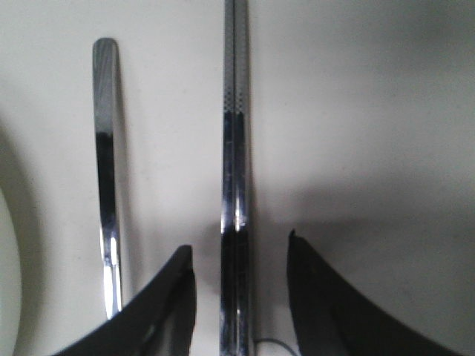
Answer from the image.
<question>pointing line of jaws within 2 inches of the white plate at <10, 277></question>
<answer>No.</answer>
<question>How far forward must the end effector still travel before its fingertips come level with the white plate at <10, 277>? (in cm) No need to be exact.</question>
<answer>Around 2 centimetres forward.</answer>
